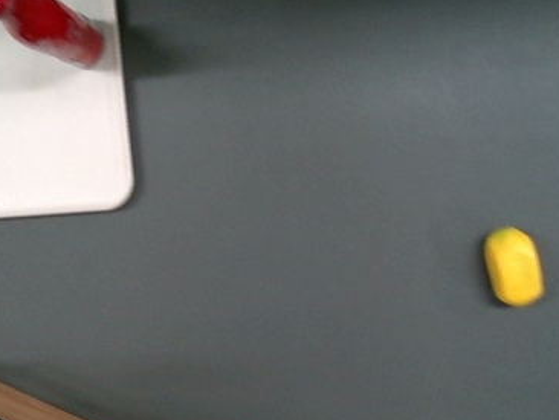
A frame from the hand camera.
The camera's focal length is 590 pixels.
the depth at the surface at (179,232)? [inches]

25.8 in from the camera.

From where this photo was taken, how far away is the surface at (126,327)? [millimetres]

665 mm from the camera.

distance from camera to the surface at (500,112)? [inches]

24.6 in, roughly.

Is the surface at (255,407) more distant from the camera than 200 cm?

No

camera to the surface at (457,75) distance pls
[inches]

I'd estimate 24.6 in.

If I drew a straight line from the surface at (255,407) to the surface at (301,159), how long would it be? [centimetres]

I'd say 28.5 cm.

